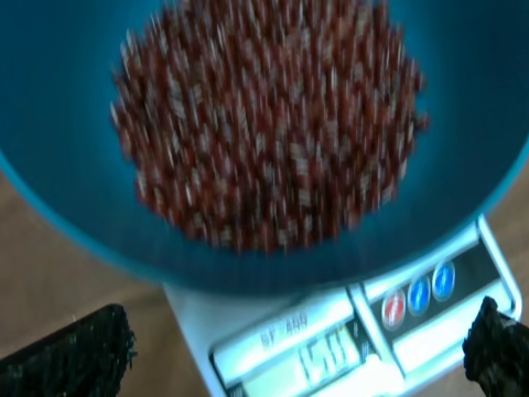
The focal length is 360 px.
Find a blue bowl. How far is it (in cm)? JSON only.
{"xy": [36, 44], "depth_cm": 11.3}
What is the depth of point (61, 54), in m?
0.12
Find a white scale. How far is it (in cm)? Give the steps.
Pixel: (365, 340)
Endpoints: (195, 361), (518, 290)
Span in the image = √((518 - 195)² + (361 - 290)²) = 331 px
Physical span ≈ 15.8 cm
Distance from the camera = focal length × physical span / span in the image = 360 × 15.8 / 331 = 17.2 cm
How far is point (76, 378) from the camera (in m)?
0.08
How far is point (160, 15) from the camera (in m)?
0.15
